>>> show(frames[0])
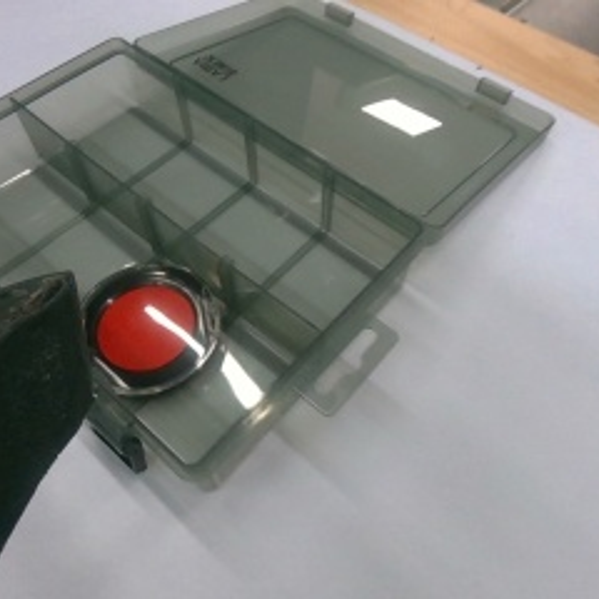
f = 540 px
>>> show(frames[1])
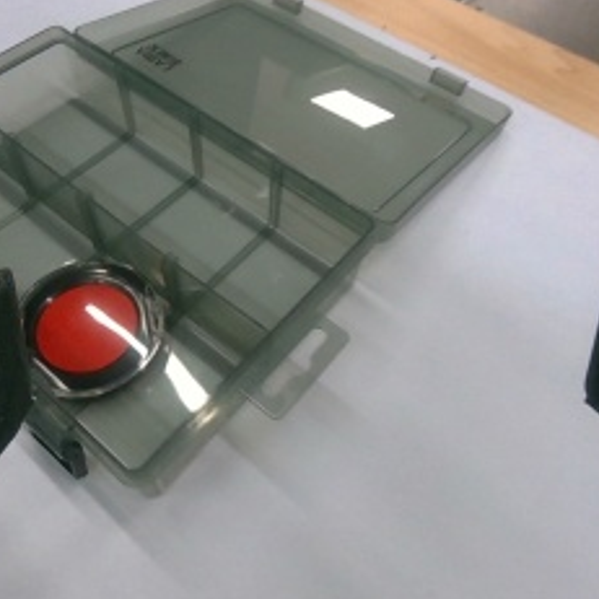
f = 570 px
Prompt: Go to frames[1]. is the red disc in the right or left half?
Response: left

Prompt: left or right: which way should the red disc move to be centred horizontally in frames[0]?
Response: right

